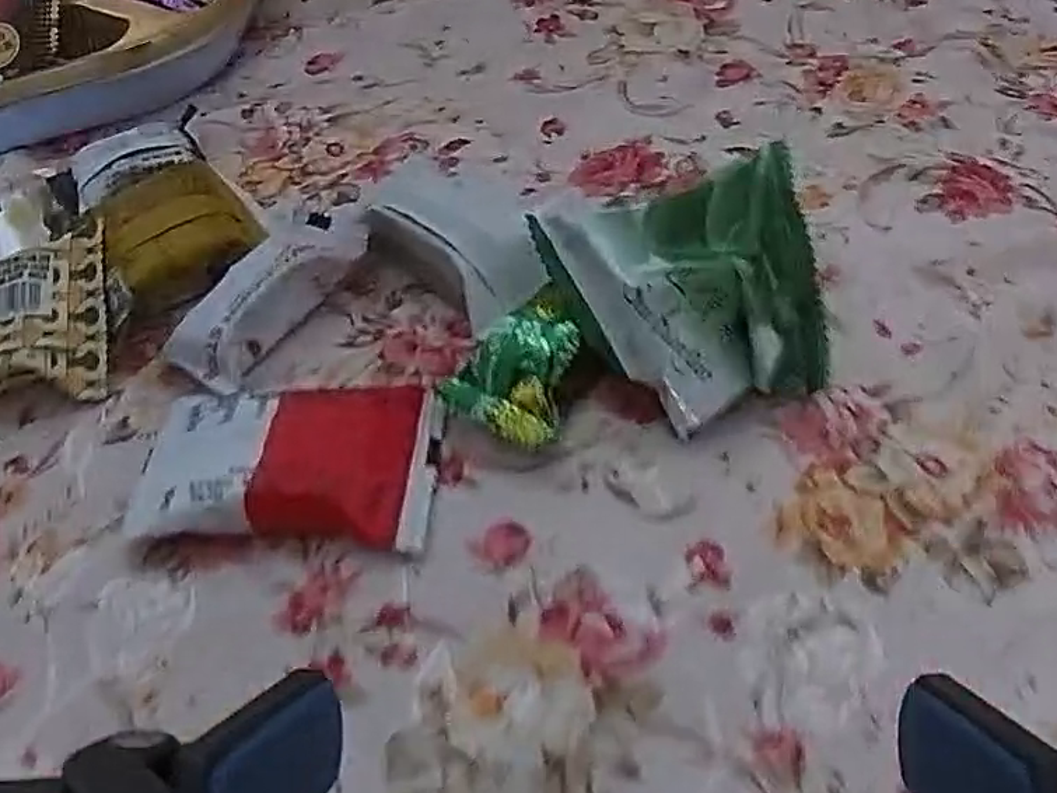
In a horizontally flipped print of this photo, which half, left or right, should you tell a friend to check for the green packet at pixel 699,286?
Answer: left
Which side of the photo is the green packet at pixel 699,286 not on, left or right?
Answer: left
In a copy of this image mirrored left-to-right, is the red-and-white packet at pixel 294,464 to the right or left of the gold-patterned packet at pixel 23,318?
Answer: left
If you scatter-plot the objects' pixel coordinates on matplotlib's default y-up axes without inverting them, which of the gold-patterned packet at pixel 23,318 or the red-and-white packet at pixel 294,464 is plotted lower?
Answer: the gold-patterned packet
If someone accidentally deleted half the image and the gold-patterned packet at pixel 23,318 vanished, which half went, right or left?
Answer: left
After turning the picture upside down, would the red-and-white packet at pixel 294,464 end up nearer the bottom edge than the gold-patterned packet at pixel 23,318?
Answer: no
